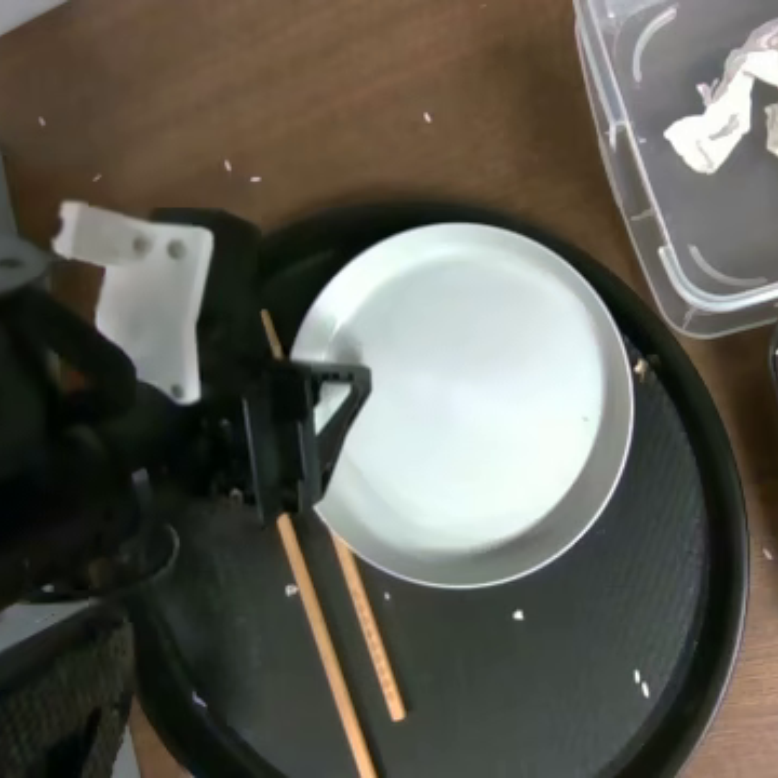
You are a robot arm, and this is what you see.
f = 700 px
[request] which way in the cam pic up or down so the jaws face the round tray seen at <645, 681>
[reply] down
